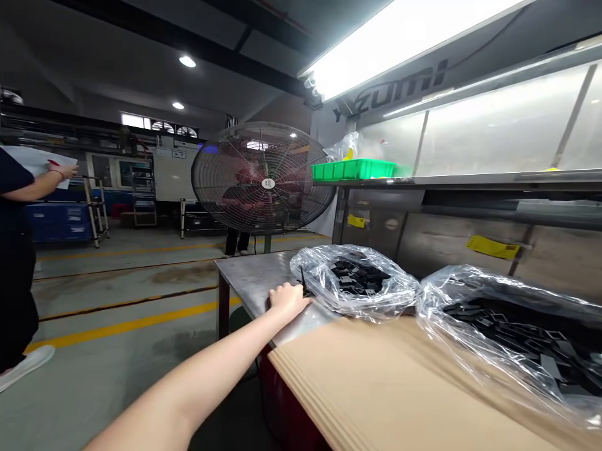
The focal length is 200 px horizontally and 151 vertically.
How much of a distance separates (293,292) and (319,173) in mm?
535

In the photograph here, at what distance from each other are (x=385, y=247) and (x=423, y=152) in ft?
1.37

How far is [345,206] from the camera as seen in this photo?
88.0 cm

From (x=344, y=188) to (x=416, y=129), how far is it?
1.138ft

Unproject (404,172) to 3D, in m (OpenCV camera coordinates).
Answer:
(0.339, -0.231, 0.667)

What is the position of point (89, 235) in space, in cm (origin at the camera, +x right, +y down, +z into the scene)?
(-311.3, 19.9, 279.7)

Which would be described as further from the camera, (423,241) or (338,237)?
(338,237)

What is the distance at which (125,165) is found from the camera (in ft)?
15.23

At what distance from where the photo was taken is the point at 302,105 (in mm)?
4504

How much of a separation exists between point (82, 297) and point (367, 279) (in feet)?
7.81

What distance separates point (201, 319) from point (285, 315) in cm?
139.2

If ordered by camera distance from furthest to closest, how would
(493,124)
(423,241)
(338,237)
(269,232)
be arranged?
1. (269,232)
2. (338,237)
3. (423,241)
4. (493,124)

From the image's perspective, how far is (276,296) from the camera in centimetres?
39.8

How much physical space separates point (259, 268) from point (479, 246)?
1.964 ft

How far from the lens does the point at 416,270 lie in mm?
711

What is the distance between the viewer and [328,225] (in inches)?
44.06

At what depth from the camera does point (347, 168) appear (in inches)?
24.49

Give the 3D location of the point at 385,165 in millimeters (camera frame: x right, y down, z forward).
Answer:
(268, -254, 644)

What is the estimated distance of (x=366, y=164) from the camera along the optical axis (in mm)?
593

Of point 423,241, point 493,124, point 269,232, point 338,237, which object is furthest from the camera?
point 269,232

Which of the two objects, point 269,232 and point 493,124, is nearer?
point 493,124

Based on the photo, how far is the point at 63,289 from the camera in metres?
1.75
